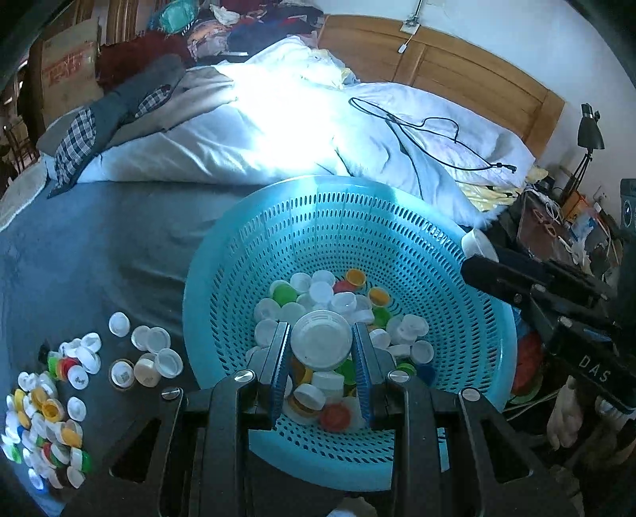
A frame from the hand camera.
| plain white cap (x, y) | (321,346) |
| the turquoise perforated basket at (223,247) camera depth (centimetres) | 23.1 |
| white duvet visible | true |
